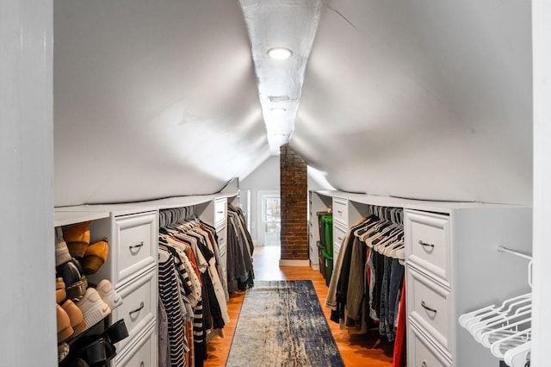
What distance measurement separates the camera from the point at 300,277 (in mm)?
5625

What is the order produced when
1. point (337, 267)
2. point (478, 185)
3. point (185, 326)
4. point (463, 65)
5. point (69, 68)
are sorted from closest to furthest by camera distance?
1. point (69, 68)
2. point (463, 65)
3. point (478, 185)
4. point (185, 326)
5. point (337, 267)

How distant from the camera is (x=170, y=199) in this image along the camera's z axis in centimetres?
318

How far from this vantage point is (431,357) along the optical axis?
1729mm

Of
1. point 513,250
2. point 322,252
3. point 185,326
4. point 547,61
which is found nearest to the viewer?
point 547,61

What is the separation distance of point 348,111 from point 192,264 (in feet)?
4.92

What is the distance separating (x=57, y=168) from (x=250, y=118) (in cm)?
224

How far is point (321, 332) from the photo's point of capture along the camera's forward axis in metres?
3.52

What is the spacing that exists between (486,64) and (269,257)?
21.3 feet

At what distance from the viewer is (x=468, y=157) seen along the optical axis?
1.74 metres

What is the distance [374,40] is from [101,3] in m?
1.04

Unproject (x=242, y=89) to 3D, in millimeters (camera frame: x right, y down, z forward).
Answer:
(-230, -654, 2594)

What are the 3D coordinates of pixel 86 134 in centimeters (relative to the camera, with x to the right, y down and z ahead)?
(-72, -19, 143)

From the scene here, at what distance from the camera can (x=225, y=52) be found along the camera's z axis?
6.00 feet

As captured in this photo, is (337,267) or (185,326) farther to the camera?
(337,267)

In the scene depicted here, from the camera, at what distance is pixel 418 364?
6.18ft

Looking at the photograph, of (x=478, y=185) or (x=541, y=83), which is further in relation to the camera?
(x=478, y=185)

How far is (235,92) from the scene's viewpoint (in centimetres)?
253

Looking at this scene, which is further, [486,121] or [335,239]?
[335,239]

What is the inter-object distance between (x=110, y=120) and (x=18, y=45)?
107 centimetres

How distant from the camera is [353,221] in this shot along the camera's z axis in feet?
11.3

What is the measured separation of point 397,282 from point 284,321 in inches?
68.5

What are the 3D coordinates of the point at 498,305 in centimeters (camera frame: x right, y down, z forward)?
(90, 49, 151)
